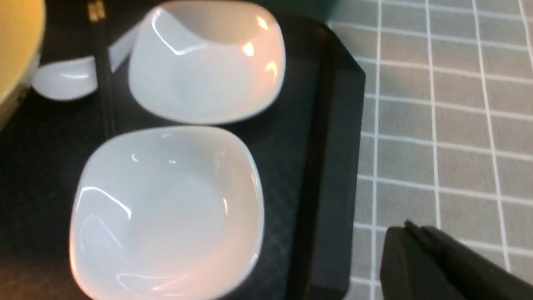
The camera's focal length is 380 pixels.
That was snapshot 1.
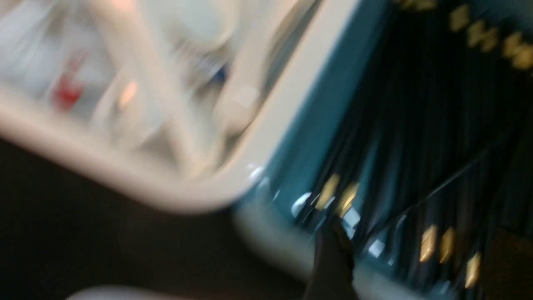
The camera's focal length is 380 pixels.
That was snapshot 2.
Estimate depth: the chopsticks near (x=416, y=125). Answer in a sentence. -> It's about 27.6 cm away.
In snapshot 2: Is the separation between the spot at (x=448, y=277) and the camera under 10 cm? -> no
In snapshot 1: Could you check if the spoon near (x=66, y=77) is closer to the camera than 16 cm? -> no
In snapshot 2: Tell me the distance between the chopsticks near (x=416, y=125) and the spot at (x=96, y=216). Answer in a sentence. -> I'd say 23.0 cm.
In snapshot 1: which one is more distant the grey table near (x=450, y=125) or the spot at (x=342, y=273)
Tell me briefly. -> Probably the grey table near (x=450, y=125).
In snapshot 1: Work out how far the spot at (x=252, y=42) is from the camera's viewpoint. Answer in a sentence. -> It's 37.0 cm away.
